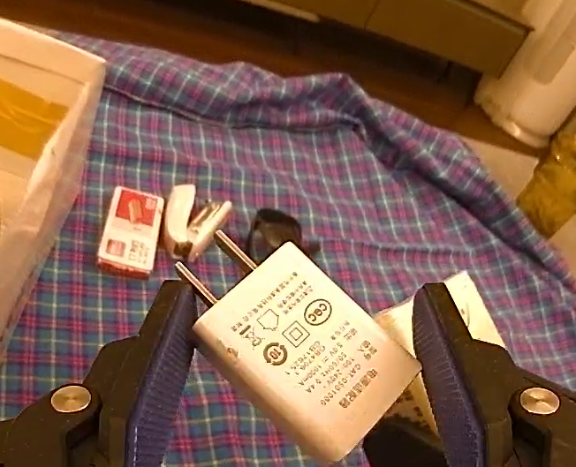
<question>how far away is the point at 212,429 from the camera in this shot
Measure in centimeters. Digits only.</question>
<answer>31</answer>
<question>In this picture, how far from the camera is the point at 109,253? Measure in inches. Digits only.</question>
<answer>14</answer>
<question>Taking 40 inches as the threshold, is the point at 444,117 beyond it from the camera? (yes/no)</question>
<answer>yes</answer>
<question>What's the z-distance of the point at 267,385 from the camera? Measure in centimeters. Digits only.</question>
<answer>11</answer>
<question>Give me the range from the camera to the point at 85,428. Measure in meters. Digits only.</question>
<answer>0.08</answer>
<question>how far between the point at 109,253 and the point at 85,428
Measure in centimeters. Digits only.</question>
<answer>28</answer>
